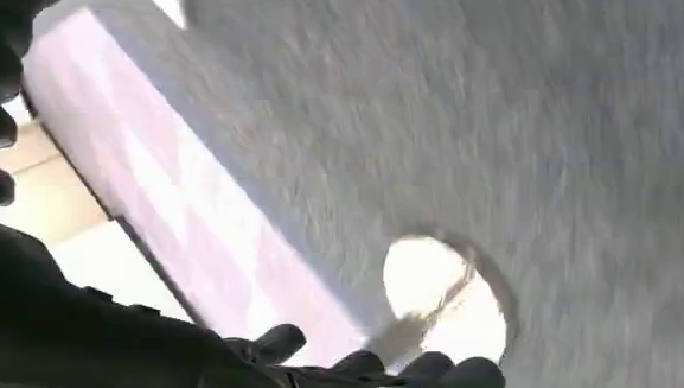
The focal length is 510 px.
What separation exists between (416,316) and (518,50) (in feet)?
1.748

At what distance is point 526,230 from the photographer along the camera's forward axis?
81.8 cm

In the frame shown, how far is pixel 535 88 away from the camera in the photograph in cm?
67.9

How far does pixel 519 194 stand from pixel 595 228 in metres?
0.123

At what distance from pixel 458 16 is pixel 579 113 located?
0.690 ft

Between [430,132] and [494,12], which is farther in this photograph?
[430,132]

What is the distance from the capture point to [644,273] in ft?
2.270

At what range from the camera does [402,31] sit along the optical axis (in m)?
0.805

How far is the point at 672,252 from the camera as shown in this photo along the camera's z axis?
2.118 ft

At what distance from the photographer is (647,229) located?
2.151ft

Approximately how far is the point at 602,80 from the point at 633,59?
0.042m

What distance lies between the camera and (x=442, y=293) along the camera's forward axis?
1.015m

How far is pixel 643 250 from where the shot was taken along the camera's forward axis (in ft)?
2.222

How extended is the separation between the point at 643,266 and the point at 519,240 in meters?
0.195

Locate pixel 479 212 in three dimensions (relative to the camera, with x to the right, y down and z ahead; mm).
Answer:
(238, 34, 878)

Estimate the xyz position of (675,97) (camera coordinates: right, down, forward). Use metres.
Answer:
(0.367, -0.106, 0.555)

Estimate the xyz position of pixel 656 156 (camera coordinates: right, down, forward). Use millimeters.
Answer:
(377, -45, 602)

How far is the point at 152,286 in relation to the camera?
10.757 feet

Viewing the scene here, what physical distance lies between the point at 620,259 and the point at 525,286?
0.203 meters

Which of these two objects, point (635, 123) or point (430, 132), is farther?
point (430, 132)
